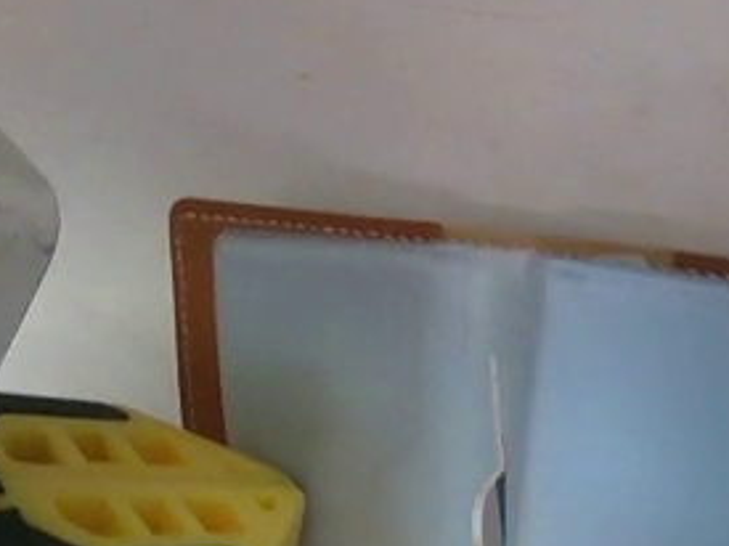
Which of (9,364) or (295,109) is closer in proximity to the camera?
(295,109)

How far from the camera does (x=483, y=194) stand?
0.611 ft

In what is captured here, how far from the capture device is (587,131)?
0.17 metres

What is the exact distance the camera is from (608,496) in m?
0.17

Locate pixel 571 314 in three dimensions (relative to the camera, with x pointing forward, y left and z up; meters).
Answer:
(0.172, -0.035, -0.007)

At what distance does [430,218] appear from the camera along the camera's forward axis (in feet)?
0.63

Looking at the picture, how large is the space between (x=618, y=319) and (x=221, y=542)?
0.246 ft

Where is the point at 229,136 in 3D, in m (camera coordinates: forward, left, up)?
(0.224, 0.027, 0.028)

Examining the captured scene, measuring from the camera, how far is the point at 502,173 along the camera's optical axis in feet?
0.60

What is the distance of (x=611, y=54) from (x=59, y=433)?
11.3 cm

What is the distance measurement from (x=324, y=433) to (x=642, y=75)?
0.09 meters

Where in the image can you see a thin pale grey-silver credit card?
[494, 534]

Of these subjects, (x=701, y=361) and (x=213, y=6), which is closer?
(x=701, y=361)

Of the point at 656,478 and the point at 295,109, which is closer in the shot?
the point at 656,478

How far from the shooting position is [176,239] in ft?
0.73

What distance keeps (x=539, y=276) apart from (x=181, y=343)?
0.272 feet

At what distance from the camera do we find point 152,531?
0.17m

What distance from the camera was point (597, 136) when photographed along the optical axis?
17.3 centimetres
